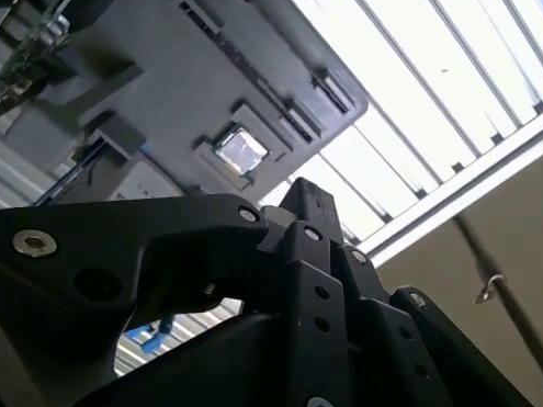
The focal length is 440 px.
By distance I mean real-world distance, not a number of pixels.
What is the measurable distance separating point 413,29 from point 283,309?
0.998 feet

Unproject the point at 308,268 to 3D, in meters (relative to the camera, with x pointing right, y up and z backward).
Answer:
(0.008, -0.014, -0.096)

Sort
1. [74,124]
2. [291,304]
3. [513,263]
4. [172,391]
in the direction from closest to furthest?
1. [172,391]
2. [291,304]
3. [74,124]
4. [513,263]

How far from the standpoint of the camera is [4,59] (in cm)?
35.7

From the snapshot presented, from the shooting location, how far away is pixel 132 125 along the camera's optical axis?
1.212 ft

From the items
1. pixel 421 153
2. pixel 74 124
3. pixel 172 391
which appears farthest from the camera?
pixel 421 153

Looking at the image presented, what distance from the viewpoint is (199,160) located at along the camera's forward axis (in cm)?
37.1

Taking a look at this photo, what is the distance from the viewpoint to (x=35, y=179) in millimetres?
411

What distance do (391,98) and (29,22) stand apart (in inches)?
11.38

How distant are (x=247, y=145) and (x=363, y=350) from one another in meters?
0.284

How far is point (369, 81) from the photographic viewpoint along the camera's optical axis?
0.348m

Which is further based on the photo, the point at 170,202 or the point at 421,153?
the point at 421,153

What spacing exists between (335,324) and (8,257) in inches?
2.23

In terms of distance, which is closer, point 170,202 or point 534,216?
point 170,202

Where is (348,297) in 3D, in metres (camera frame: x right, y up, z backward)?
(0.019, -0.023, -0.106)

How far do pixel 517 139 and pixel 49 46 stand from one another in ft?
1.194

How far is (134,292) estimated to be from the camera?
73 millimetres

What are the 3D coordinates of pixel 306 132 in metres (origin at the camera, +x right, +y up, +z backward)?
(0.029, 0.058, -0.357)

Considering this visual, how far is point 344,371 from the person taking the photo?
2.84 inches

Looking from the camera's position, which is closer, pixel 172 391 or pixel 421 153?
pixel 172 391

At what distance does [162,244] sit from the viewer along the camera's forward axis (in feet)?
0.297

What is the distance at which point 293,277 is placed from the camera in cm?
9.2

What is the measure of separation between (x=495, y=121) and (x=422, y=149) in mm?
63
